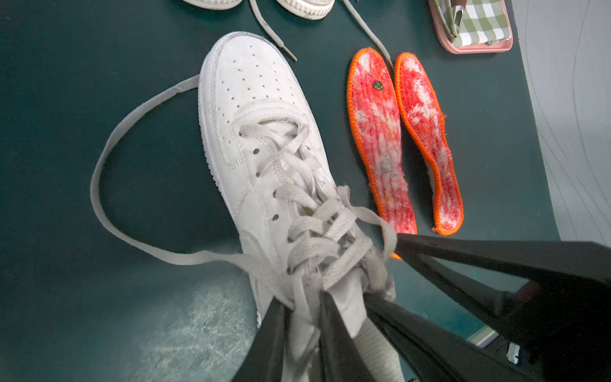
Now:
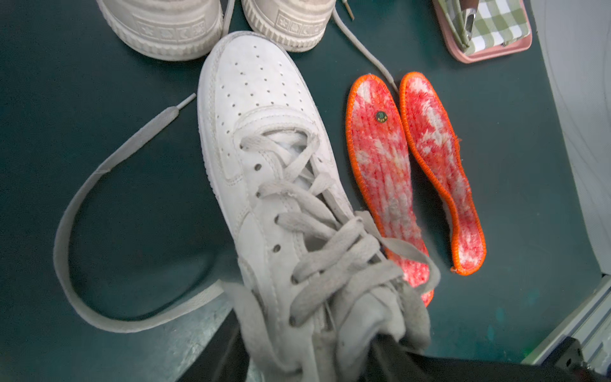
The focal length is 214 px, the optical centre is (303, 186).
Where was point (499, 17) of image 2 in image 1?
[485, 19]
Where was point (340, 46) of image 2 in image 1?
[345, 21]
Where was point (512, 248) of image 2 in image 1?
[487, 220]
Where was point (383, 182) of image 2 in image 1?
[377, 139]
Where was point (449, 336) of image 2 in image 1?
[428, 285]
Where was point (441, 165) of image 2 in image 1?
[428, 135]
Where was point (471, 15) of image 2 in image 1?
[459, 11]
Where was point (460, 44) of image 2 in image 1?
[449, 34]
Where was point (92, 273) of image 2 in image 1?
[128, 172]
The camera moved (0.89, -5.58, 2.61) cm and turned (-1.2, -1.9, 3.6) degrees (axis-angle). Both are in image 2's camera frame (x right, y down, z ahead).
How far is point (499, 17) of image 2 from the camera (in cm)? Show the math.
In image 1: (485, 19)
Lens distortion: small, but non-square pixels can throw off triangulation
Estimated depth ≈ 32.0 cm
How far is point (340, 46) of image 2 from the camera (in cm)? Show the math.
In image 1: (345, 21)
Lens distortion: small, but non-square pixels can throw off triangulation
Estimated depth ≈ 22.0 cm
